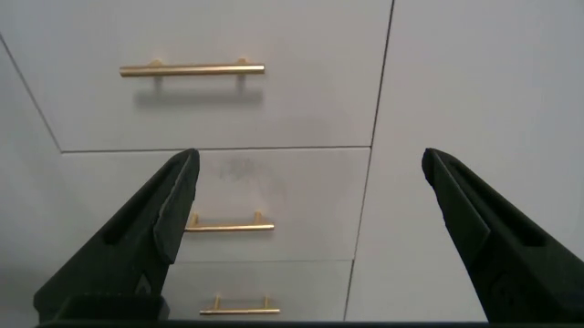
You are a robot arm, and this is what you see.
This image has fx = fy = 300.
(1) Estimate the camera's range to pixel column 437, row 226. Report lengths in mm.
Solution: around 477 mm
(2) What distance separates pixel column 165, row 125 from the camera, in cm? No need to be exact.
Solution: around 37 cm
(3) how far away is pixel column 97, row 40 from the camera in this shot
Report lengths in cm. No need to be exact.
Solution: around 31 cm
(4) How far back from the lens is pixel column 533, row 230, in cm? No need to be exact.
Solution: around 8 cm
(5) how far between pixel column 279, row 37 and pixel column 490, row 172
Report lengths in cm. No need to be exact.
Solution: around 35 cm
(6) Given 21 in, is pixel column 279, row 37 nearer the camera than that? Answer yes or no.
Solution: yes
